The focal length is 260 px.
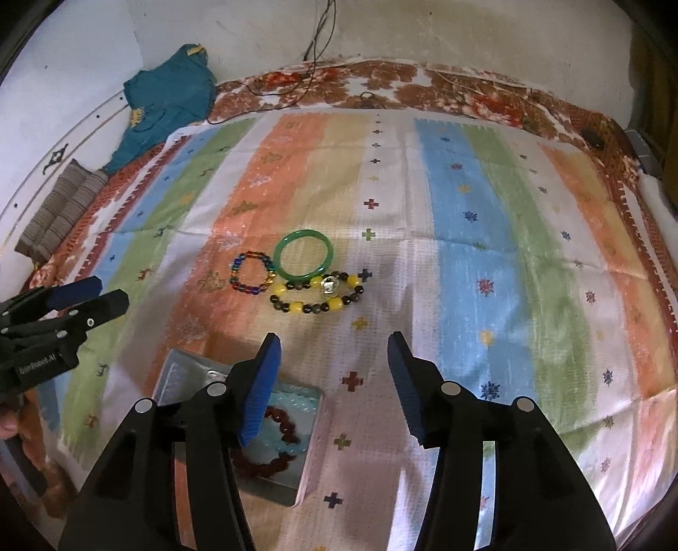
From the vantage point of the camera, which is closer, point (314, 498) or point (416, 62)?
point (314, 498)

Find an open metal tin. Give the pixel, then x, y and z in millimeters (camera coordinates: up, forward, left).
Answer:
[271, 479], at (-180, 175, 59)

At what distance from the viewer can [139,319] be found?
0.274m

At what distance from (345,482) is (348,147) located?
1.618 ft

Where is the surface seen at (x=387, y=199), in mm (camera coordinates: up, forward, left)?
(109, 349, -69)

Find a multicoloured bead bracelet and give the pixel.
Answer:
[251,274]

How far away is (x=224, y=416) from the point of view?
0.222 feet

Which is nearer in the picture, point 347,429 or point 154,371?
point 347,429

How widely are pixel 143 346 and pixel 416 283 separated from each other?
33.9 cm

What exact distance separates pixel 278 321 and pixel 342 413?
0.116 m

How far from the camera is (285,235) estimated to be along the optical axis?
332mm

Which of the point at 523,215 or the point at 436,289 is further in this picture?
the point at 523,215

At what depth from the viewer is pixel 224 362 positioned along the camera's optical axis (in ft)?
0.810

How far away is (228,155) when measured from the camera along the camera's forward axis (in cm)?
46.9

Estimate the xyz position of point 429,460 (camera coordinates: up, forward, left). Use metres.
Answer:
(-0.151, 0.166, -0.075)

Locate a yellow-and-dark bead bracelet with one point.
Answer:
(317, 297)

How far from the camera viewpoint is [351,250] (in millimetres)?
307

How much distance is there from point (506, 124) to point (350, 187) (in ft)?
1.734

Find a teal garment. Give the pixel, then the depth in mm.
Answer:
(170, 98), 614 mm

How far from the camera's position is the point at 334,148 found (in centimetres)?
43.9

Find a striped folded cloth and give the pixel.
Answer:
(59,212)

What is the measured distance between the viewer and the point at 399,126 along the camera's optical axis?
1.584 ft

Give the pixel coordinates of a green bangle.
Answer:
(303, 257)
